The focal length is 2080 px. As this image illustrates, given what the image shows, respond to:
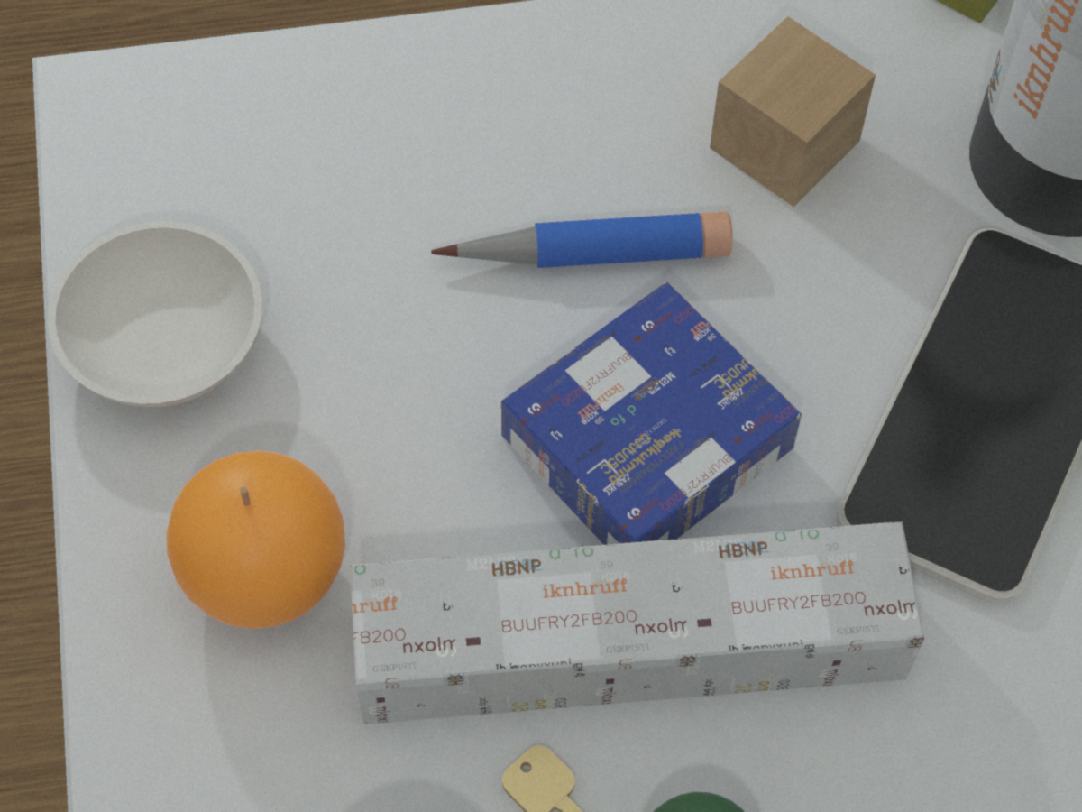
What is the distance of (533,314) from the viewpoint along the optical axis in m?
0.826

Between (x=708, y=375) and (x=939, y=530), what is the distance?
10.3 cm

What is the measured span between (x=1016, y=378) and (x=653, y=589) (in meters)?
0.181

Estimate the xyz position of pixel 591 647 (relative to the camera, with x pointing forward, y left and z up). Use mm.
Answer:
(714, -17, -83)

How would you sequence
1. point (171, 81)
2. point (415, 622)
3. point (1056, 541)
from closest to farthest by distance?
point (415, 622)
point (1056, 541)
point (171, 81)

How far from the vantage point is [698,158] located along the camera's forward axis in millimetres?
863

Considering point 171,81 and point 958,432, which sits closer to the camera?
point 958,432

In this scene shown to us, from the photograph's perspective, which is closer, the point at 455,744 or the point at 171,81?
the point at 455,744

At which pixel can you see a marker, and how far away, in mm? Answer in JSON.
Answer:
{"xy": [605, 241], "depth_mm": 823}

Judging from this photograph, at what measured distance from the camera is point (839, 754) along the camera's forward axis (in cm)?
73.9

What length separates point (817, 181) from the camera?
2.808ft

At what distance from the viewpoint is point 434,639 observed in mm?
715

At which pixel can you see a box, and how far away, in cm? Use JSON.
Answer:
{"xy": [633, 622], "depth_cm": 71.9}

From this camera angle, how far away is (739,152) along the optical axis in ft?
2.796

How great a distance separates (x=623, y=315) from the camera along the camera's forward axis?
79.2 centimetres

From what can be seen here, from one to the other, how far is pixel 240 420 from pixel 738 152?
9.08 inches

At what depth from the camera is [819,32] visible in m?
0.896

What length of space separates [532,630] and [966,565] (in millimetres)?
168

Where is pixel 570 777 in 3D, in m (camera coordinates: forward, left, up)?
(0.730, -0.010, -0.130)
